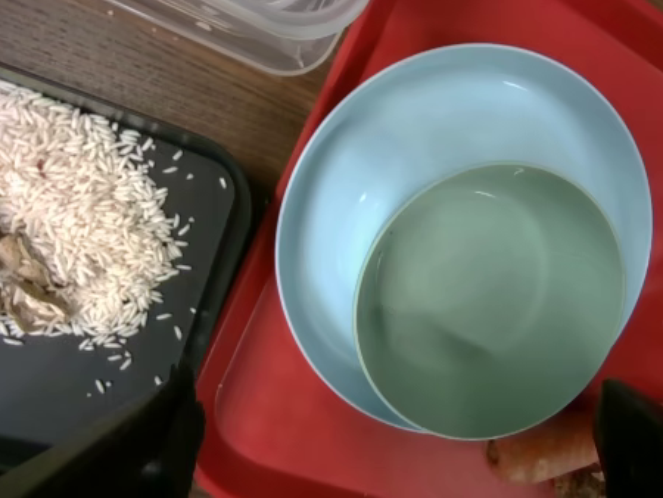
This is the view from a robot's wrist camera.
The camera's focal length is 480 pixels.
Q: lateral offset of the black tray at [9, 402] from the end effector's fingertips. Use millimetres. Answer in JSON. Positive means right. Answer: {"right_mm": -171}
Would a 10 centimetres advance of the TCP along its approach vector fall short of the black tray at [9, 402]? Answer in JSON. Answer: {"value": false}
